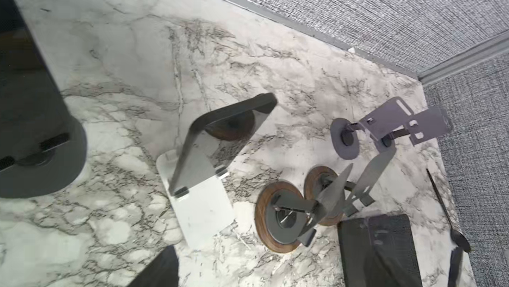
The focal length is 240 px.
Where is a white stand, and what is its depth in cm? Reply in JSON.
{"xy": [203, 208], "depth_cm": 29.0}
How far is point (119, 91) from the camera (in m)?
0.28
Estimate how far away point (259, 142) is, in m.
0.37
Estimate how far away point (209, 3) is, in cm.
39.5
